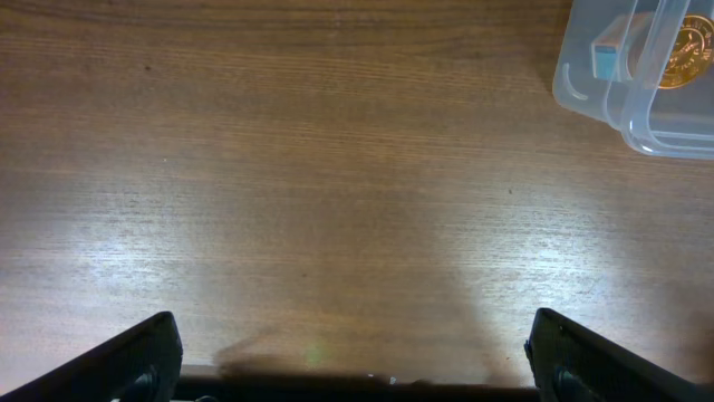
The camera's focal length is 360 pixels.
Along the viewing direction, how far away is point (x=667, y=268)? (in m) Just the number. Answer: 0.312
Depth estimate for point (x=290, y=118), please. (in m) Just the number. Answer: 0.262
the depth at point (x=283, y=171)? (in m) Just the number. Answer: 0.278
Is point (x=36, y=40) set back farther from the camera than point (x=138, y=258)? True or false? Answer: False
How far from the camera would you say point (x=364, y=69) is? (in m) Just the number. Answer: 0.250
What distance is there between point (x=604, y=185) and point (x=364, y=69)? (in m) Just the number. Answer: 0.208
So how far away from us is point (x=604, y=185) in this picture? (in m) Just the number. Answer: 0.283
